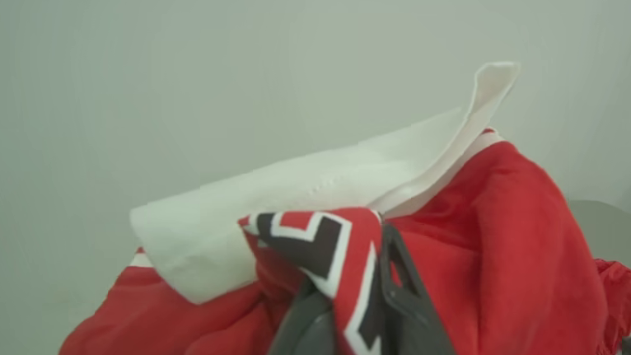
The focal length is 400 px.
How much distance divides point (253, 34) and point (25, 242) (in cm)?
34.6

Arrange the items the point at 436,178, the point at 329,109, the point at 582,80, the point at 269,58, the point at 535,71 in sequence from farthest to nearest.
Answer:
the point at 582,80 → the point at 535,71 → the point at 329,109 → the point at 269,58 → the point at 436,178

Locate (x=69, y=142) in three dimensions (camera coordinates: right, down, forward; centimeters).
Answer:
(-25.3, -3.6, 44.2)

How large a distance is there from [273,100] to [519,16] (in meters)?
0.485

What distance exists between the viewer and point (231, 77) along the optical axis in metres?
0.501

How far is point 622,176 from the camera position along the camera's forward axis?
1.411 metres

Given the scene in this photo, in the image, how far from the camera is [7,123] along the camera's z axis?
40.7 centimetres

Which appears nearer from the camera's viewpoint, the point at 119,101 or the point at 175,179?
the point at 119,101

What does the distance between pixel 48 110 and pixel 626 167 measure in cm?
175.6

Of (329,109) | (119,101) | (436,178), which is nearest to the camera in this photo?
(436,178)

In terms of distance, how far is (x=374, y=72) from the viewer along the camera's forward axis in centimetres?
60.4

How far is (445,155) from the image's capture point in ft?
0.425

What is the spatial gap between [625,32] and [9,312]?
1321 mm

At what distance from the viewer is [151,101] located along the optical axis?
0.466 metres

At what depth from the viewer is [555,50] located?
2.626 feet

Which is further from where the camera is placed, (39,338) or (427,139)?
(39,338)

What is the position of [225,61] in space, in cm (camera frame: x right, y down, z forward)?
(-10.1, -13.3, 48.8)

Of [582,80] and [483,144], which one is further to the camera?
[582,80]

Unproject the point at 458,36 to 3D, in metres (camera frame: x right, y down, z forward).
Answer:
(0.237, -0.231, 0.654)

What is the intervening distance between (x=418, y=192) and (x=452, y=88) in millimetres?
639

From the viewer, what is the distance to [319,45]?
54.2cm

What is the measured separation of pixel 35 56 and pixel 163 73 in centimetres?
11.3

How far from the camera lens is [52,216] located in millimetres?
464
